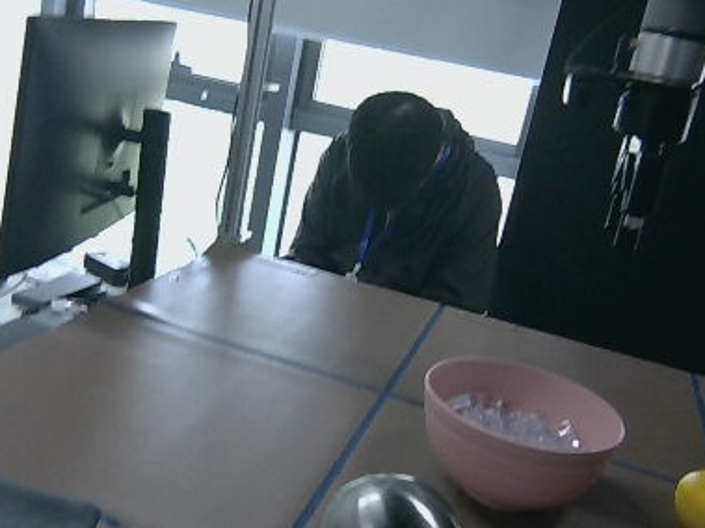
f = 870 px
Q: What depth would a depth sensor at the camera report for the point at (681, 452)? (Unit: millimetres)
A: 1004 mm
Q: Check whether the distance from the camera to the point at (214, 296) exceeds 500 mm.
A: yes
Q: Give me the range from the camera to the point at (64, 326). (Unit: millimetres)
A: 1064 mm
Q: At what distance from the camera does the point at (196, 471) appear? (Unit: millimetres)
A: 774 mm
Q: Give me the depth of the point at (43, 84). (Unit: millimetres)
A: 1191 mm
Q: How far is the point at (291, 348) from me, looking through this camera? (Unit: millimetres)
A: 1083 mm
